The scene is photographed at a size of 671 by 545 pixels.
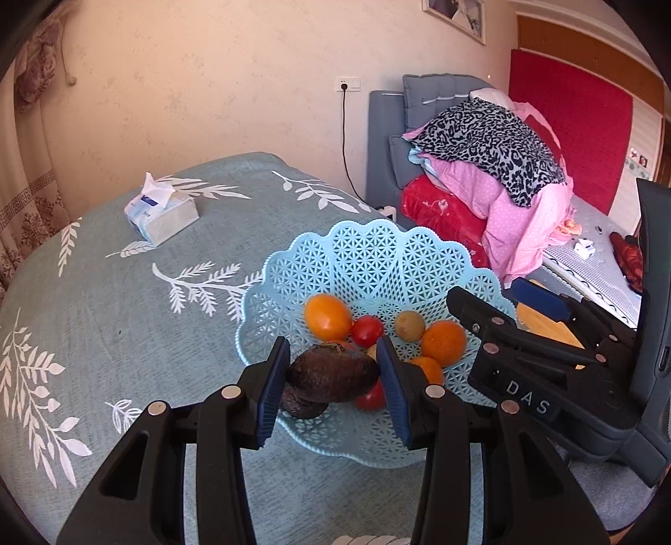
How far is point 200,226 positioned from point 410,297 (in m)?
0.310

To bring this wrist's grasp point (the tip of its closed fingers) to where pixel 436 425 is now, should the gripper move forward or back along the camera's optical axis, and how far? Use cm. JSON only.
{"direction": "back", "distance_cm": 6.8}

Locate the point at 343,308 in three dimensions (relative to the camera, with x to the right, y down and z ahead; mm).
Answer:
(8, 26, 210)

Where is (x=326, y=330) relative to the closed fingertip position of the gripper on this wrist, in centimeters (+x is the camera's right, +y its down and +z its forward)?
(-0.5, 0.8, 7.1)

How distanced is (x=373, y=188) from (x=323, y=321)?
156.2cm

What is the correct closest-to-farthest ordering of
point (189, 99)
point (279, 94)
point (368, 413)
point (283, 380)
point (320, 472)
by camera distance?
1. point (283, 380)
2. point (320, 472)
3. point (368, 413)
4. point (189, 99)
5. point (279, 94)

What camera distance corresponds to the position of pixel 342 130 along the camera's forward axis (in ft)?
4.344

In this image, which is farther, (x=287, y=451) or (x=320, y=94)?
(x=320, y=94)

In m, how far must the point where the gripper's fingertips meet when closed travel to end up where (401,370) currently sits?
0.049

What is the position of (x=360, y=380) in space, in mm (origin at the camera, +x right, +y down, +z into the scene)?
(12, 44, 102)

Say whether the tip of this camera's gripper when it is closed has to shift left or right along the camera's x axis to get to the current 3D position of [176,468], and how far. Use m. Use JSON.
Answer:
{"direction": "left", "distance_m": 0.047}

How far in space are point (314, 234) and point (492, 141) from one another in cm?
124.2

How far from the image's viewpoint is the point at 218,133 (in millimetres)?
952

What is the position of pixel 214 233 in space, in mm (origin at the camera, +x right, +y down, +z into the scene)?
(-168, -62, 337)

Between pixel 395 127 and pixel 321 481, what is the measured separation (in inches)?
65.12

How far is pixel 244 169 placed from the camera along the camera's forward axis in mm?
493

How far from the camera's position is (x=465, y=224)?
3.811 feet

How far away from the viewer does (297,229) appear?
0.340 m

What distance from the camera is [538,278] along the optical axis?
0.943 m

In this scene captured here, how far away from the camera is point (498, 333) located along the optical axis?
0.095 metres

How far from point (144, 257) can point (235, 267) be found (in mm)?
154

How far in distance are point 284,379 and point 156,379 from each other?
0.168m

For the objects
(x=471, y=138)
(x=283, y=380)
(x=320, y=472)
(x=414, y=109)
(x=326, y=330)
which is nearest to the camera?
(x=283, y=380)

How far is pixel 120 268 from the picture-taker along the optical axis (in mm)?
281

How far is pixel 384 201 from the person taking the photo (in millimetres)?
1597

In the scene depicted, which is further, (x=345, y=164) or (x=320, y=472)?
(x=345, y=164)
